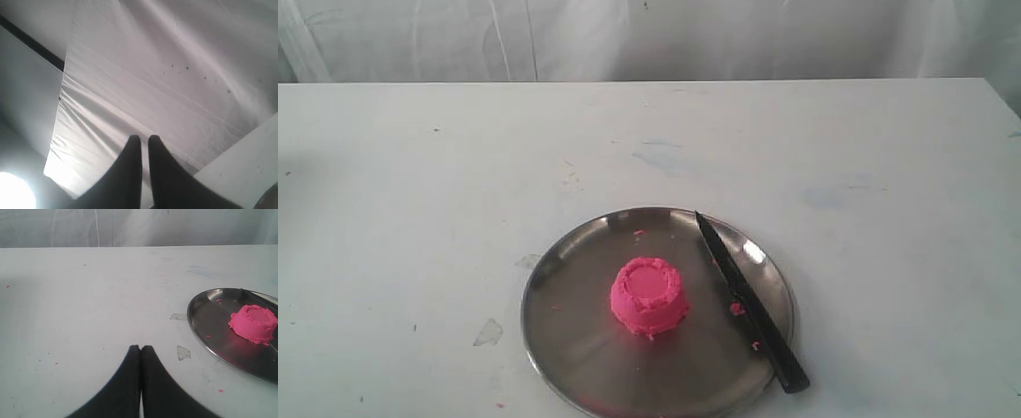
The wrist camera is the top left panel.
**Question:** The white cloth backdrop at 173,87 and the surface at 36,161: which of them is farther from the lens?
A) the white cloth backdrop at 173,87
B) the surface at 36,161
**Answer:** B

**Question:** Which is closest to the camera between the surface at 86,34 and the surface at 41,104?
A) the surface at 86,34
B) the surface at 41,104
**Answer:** A

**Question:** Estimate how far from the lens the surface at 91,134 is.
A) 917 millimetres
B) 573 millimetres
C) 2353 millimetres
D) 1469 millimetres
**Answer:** D

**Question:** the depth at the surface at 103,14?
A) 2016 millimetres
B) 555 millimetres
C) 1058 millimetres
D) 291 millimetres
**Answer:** C

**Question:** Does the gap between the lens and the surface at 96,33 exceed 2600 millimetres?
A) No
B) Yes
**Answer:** A

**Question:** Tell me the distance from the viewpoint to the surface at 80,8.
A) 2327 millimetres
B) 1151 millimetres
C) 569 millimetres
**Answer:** B

